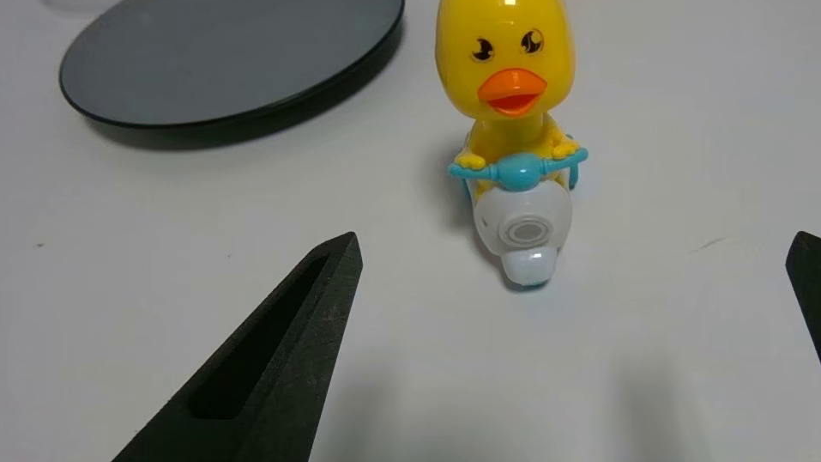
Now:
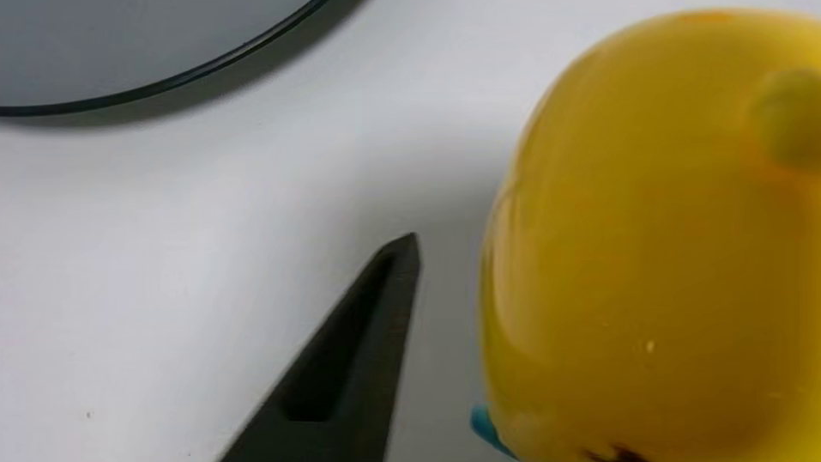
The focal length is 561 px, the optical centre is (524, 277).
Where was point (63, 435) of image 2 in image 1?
[210, 263]
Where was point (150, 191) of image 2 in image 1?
[253, 167]
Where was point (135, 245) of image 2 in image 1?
[246, 188]
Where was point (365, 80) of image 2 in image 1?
[370, 111]
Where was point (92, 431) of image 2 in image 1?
[227, 260]
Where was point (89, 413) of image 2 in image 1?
[225, 253]
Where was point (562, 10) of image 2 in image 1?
hidden
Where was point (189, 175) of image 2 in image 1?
[274, 158]
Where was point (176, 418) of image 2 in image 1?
[274, 248]
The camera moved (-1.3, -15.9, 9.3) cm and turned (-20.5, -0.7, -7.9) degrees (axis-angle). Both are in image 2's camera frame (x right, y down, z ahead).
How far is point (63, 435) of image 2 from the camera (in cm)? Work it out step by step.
Match in image 1: (210, 263)
Lens distortion: small
Corrected for the turn = (210, 263) rotated by (20.5, 0.7, 7.9) degrees = (210, 4)
Shift in y = 4 − 435 = -431 px
Pixels from centre = 4 − 277 = -273 px
Depth = (focal length × move down − pixels from centre × move ahead) ÷ shift = (561 × (-15.9) − (-273) × 9.3) ÷ (-431) = (-8919.9 − (-2538.9)) ÷ (-431) = -6381 ÷ (-431) = 14.8 cm
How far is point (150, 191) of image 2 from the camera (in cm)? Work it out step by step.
Match in image 1: (253, 167)
Lens distortion: small
Corrected for the turn = (253, 167) rotated by (20.5, 0.7, 7.9) degrees = (253, -111)
Shift in y = -111 − 191 = -302 px
Pixels from centre = -111 − 277 = -388 px
Depth = (focal length × move down − pixels from centre × move ahead) ÷ shift = (561 × (-15.9) − (-388) × 9.3) ÷ (-302) = (-8919.9 − (-3608.4)) ÷ (-302) = -5311.5 ÷ (-302) = 17.6 cm
